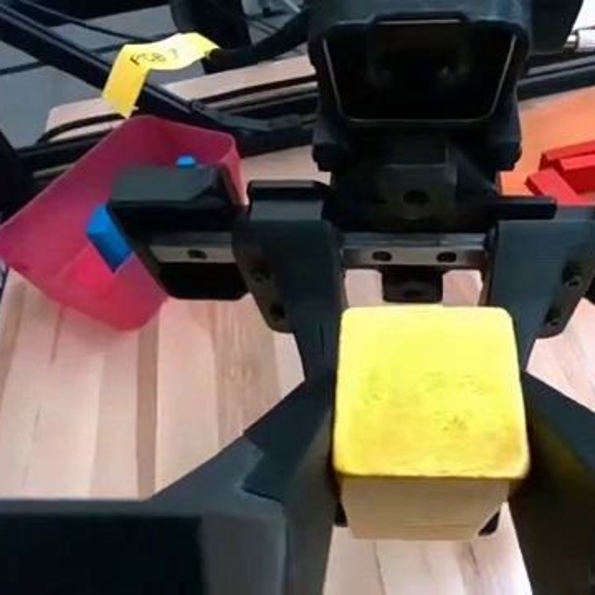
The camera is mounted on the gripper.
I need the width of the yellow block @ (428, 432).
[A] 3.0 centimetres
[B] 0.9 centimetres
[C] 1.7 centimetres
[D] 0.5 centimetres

[A]

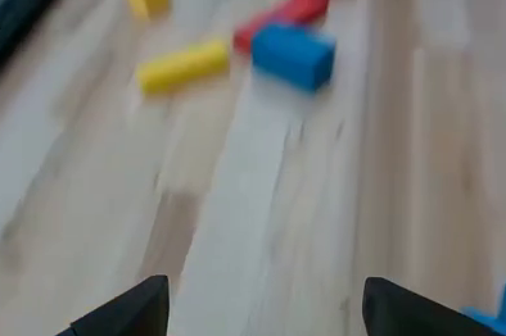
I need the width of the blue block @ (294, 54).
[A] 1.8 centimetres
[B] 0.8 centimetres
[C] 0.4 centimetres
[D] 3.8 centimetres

[D]

